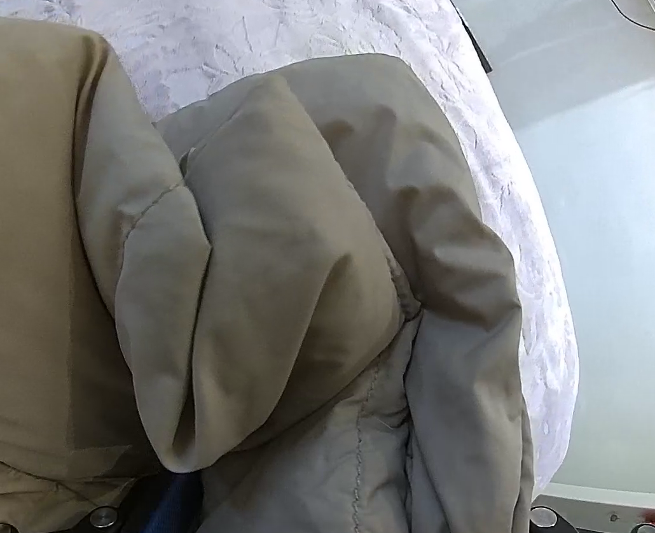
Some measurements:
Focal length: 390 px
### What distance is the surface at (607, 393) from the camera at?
roughly 90.9 cm

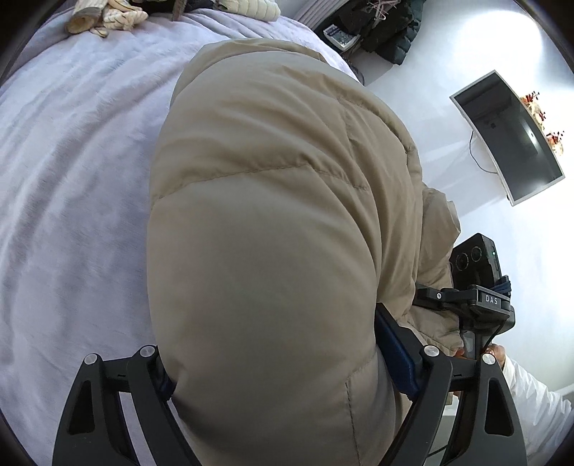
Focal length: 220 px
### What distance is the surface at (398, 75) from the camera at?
roughly 114.9 cm

